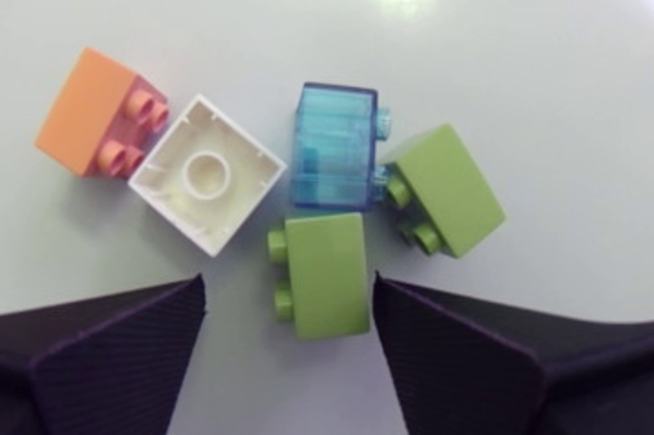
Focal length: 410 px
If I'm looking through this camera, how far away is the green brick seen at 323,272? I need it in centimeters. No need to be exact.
~10 centimeters.
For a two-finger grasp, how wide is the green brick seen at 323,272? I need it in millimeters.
~20 millimeters.
